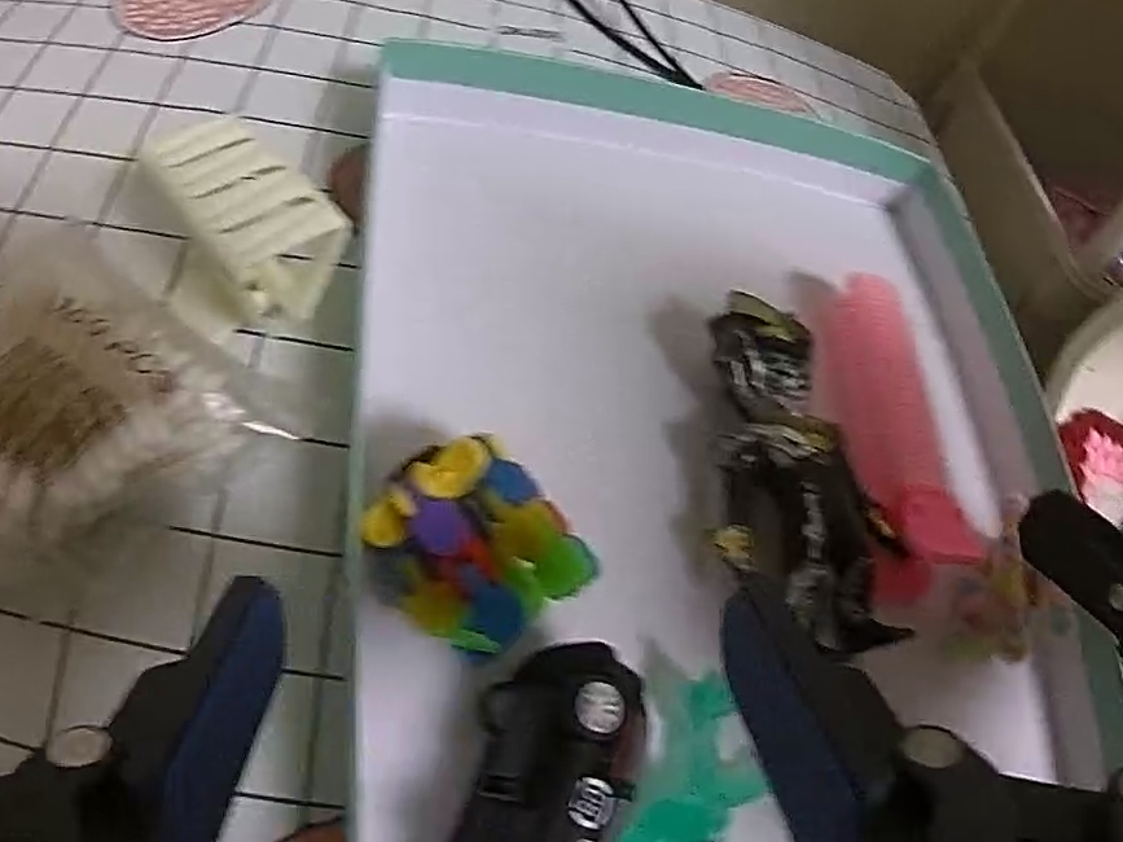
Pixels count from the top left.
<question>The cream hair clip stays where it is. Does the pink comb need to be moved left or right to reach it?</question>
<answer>left</answer>
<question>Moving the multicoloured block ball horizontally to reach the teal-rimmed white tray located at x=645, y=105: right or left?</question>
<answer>right</answer>
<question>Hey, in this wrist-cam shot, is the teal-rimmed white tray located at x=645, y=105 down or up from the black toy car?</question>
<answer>up</answer>
